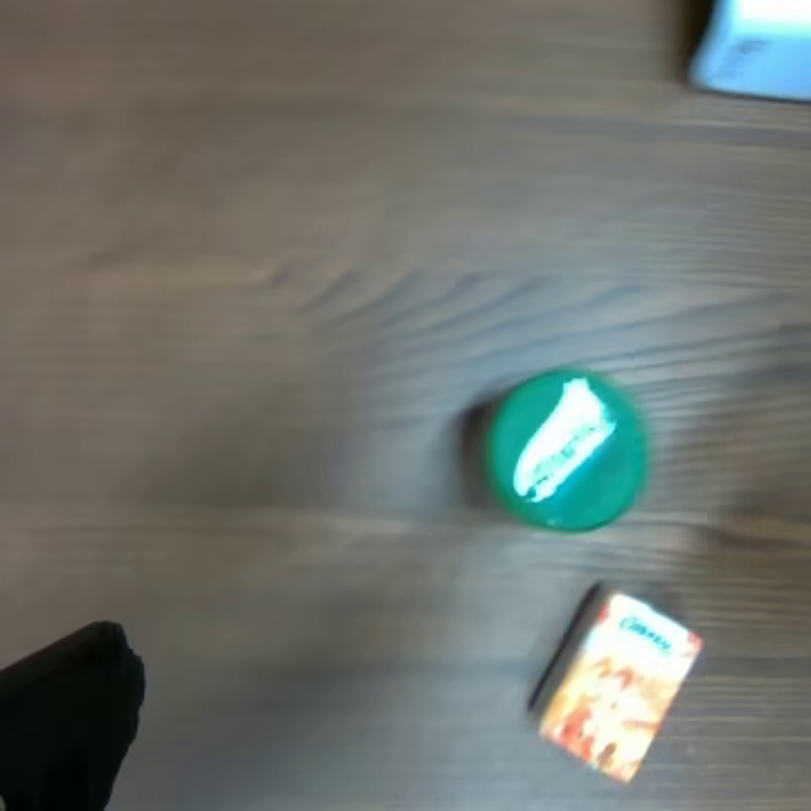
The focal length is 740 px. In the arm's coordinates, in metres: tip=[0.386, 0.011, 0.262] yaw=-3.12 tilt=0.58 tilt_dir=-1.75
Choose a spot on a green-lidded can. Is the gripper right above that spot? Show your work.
Green-lidded can: at (564, 440)
Where the gripper would land: (418, 537)
Gap right in the picture: about 0.053 m
Gap up in the picture: about 0.043 m
Picture right, in the arm's axes = (cos(yaw), sin(yaw)) = (cos(-3.12), sin(-3.12)) = (-1.000, -0.022)
Picture up, in the arm's axes = (-sin(yaw), cos(yaw)) = (0.022, -1.000)
Move = gap right * picture right + gap up * picture up = 0.053 * (-1.000, -0.022) + 0.043 * (0.022, -1.000) = (-0.052, -0.044) m
Goal = tip + move = (0.386, 0.011) + (-0.052, -0.044) = (0.334, -0.033) m
Length of the move = sqrt((-0.052)^2 + (-0.044)^2) = 0.068 m
Lined up (within 0.02 m)? 0.068 >= 0.02, so no
